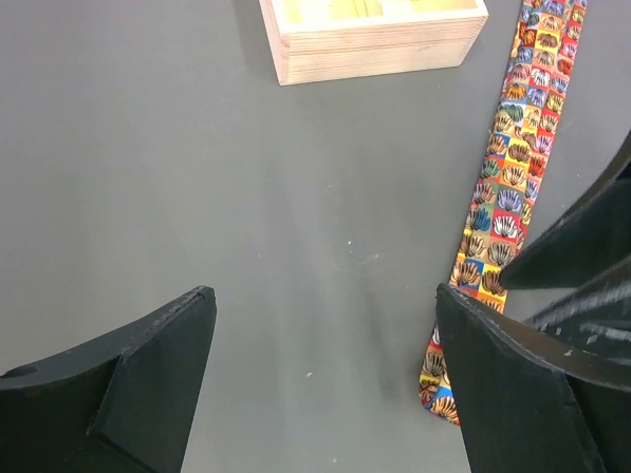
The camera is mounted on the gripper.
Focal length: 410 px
checking depth order, point column 489, row 23 or point column 158, row 276 nearer the camera?
=> Point column 158, row 276 sits closer.
Report the depth value at point column 371, row 411.
=> 10.0 in from the camera.
Determine the distance from point column 207, row 385 to point column 41, row 106.
=> That's roughly 9.3 in.
need distance point column 489, row 23 to point column 543, row 269
=> 10.7 in
